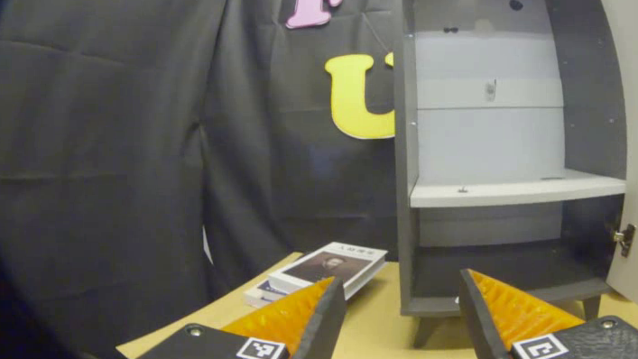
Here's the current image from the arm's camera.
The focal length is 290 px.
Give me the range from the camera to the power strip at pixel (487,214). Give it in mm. Not in view.
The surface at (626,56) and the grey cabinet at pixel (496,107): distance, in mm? ~94 mm.
